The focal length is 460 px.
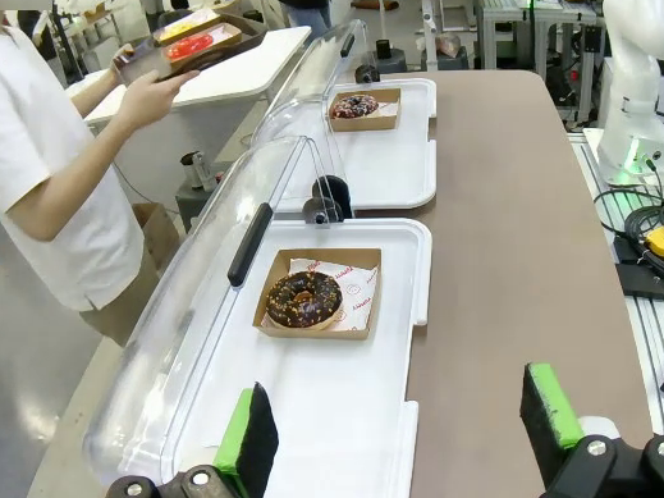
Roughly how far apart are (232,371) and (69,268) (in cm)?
42.2

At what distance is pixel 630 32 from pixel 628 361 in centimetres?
63.7

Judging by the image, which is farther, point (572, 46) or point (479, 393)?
point (572, 46)

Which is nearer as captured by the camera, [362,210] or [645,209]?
[362,210]

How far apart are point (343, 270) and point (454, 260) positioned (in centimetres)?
14.8

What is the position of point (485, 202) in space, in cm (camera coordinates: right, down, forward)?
(23.2, -7.0, 67.3)

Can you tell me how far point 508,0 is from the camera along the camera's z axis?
2.05 metres

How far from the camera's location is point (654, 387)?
0.54 meters

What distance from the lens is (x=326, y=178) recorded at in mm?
650

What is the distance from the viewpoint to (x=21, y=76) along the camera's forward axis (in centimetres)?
56.8

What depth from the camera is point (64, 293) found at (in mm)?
773

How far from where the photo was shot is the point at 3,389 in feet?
5.59

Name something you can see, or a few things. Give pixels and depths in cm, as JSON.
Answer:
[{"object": "chocolate donut", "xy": [303, 300], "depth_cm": 55.8}]

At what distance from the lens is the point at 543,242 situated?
23.33 inches

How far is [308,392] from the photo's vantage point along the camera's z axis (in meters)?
0.49

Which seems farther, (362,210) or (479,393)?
(362,210)

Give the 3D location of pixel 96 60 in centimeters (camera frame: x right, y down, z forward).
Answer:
(-279.6, -220.4, 467.2)

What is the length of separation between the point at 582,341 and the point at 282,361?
13.81 inches
